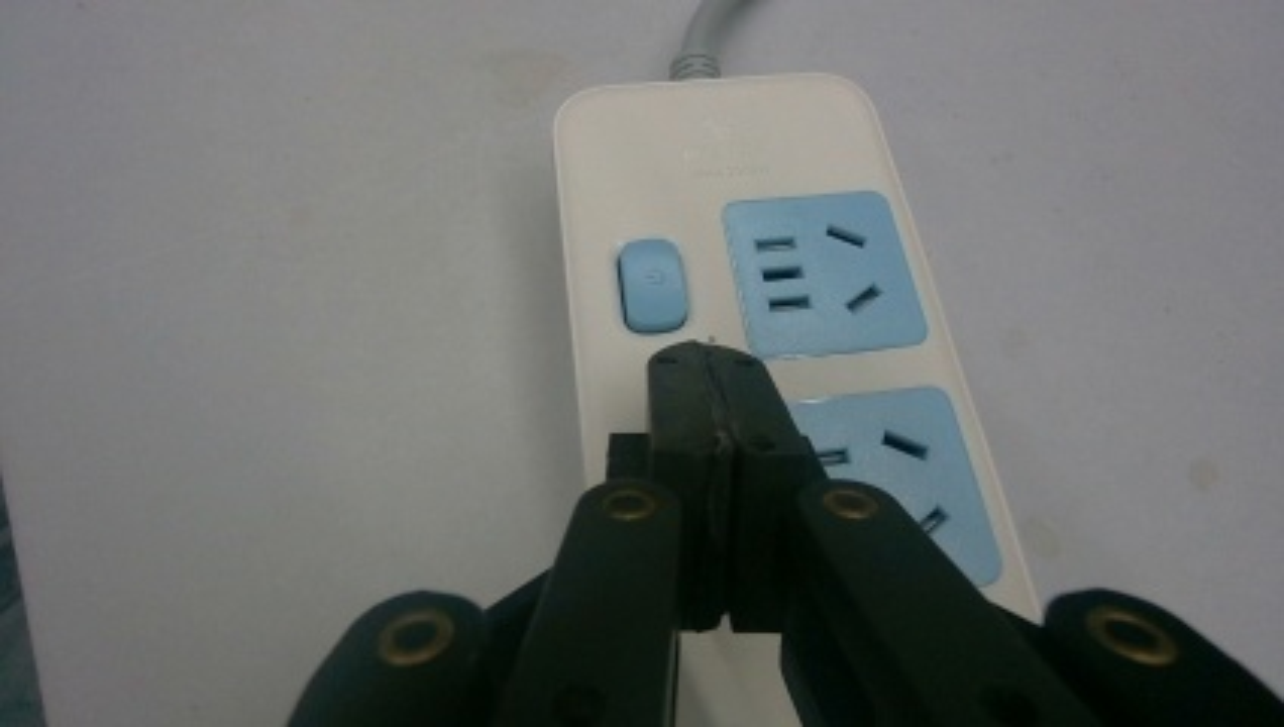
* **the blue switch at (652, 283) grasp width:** 0.5 inches.
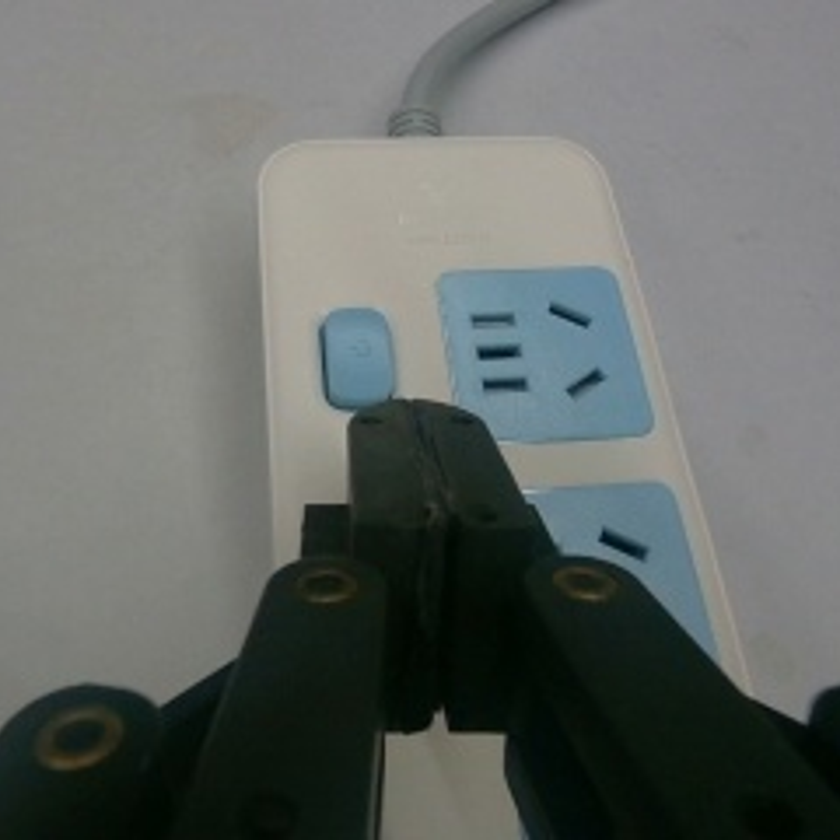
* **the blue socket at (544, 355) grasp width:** 1.3 inches.
